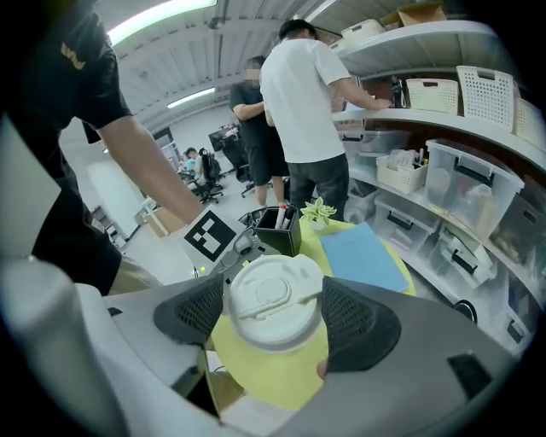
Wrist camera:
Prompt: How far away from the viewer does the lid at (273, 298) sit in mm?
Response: 94

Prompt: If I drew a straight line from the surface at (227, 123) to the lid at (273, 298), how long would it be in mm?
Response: 5175

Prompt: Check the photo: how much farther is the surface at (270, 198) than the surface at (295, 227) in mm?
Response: 1841

